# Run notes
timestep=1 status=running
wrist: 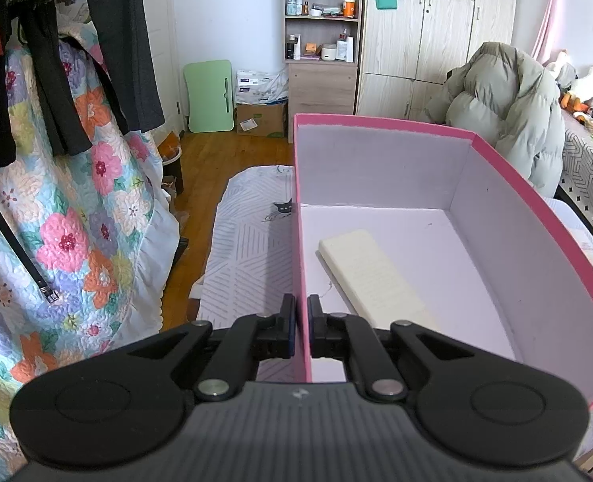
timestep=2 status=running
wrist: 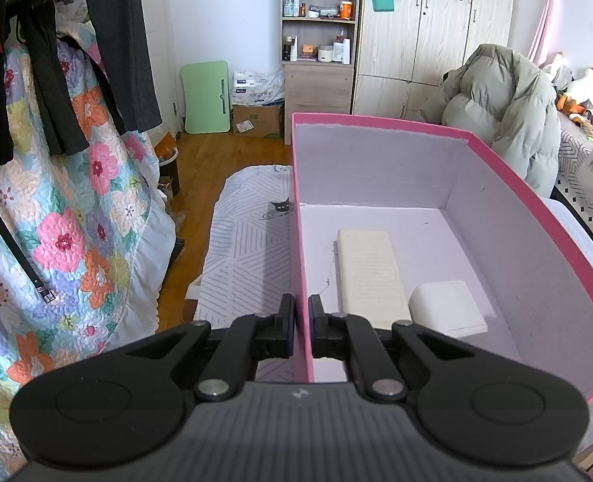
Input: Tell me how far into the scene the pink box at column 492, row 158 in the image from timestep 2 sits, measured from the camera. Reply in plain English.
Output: Relative to the camera, the pink box at column 492, row 158 in the image from timestep 2 sits at a depth of 243 mm.
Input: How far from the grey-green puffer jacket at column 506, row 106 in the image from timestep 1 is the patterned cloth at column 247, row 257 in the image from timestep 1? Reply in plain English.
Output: The distance separating the patterned cloth at column 247, row 257 in the image from timestep 1 and the grey-green puffer jacket at column 506, row 106 in the image from timestep 1 is roughly 986 mm.
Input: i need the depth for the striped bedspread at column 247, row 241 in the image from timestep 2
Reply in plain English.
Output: The z-distance from the camera to the striped bedspread at column 247, row 241 in the image from timestep 2 is 289 mm.
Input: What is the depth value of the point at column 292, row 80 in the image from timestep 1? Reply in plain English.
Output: The point at column 292, row 80 in the image from timestep 1 is at a depth of 1734 mm.
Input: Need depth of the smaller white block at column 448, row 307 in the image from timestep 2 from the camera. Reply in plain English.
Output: The smaller white block at column 448, row 307 in the image from timestep 2 lies at roughly 204 mm from the camera.
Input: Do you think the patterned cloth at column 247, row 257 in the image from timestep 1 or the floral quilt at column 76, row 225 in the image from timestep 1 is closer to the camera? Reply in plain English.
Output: Weighing the patterned cloth at column 247, row 257 in the image from timestep 1 against the floral quilt at column 76, row 225 in the image from timestep 1 for camera distance, the nearer is the patterned cloth.
